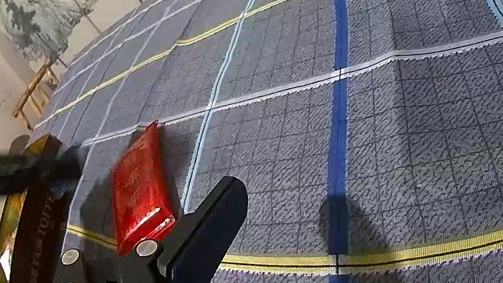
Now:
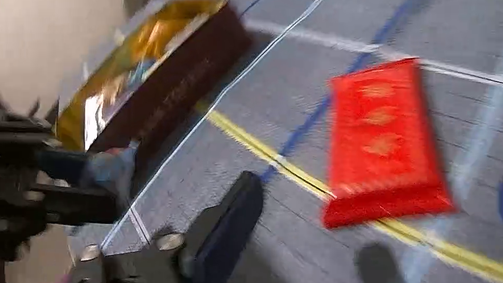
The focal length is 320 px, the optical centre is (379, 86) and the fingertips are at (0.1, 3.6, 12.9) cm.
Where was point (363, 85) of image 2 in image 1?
[125, 159]
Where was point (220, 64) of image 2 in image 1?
[63, 188]
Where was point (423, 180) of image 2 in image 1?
[155, 210]
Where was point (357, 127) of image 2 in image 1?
[123, 192]
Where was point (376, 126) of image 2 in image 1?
[132, 186]
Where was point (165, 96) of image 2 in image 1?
[37, 228]
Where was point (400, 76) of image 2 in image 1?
[143, 140]
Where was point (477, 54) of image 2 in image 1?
[198, 94]
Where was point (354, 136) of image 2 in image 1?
[123, 198]
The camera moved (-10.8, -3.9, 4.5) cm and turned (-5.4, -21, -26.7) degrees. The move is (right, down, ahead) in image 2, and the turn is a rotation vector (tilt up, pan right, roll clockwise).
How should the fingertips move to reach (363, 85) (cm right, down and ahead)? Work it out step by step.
Match in image 1: (125, 159)
Lens distortion: too large to triangulate
Depth by eye ~ 20.0 cm
Right of the camera = (x - centre x) * depth / focal length = (363 - 379) * 20.0 / 320 = -1.0 cm
Down from the camera = (y - centre y) * depth / focal length = (85 - 86) * 20.0 / 320 = -0.1 cm
From the fingertips = (right, down, depth) - fingertips = (-1.0, -0.1, 20.0) - (0.1, 3.6, 12.9) = (-1.1, -3.7, 7.1) cm
If I closed now, would that point be between the fingertips? no
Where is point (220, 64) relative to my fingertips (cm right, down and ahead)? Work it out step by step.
Match in image 1: (63, 188)
Lens distortion: too large to triangulate
Depth by eye ~ 27.4 cm
Right of the camera ~ -15.0 cm
Down from the camera ~ -2.1 cm
From the fingertips = (right, down, depth) - fingertips = (-15.0, -2.1, 27.4) - (0.1, 3.6, 12.9) = (-15.1, -5.7, 14.5) cm
If I closed now, would that point be between the fingertips? no
